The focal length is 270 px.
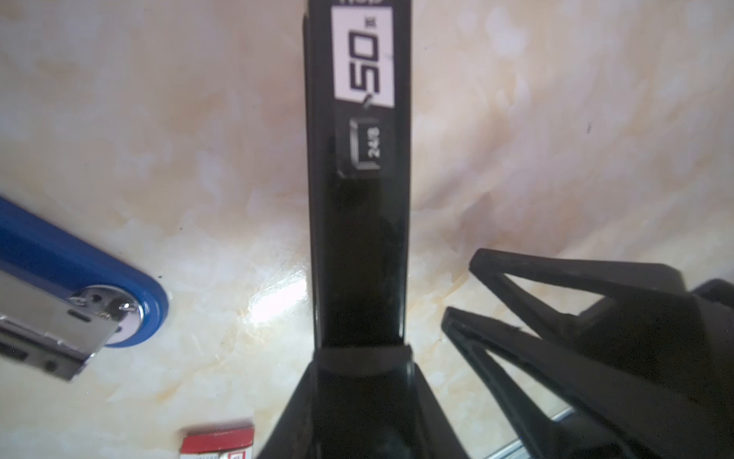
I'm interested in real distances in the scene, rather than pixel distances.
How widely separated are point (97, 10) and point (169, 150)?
46mm

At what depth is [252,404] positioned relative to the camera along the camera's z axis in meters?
0.166

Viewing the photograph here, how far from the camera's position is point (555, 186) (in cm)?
17.2

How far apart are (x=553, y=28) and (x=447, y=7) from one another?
0.061 meters

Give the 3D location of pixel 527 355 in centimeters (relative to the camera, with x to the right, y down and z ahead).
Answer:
(6.0, 4.4, 10.0)

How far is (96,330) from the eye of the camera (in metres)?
0.103

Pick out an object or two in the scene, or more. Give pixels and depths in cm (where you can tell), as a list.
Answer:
- black stapler (358,235)
- blue stapler (53,256): 10.6 cm

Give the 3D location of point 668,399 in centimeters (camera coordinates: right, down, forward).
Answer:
(9.1, 4.8, 8.3)

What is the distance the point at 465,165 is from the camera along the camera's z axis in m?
0.149

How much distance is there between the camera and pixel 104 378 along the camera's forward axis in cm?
13.5

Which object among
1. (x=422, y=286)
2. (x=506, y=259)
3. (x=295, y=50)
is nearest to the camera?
(x=295, y=50)

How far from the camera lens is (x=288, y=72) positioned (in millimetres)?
111

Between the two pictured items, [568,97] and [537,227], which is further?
[537,227]

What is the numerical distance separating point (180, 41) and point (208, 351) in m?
0.138

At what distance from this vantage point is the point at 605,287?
0.119 meters

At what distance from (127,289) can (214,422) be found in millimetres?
98

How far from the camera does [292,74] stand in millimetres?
112
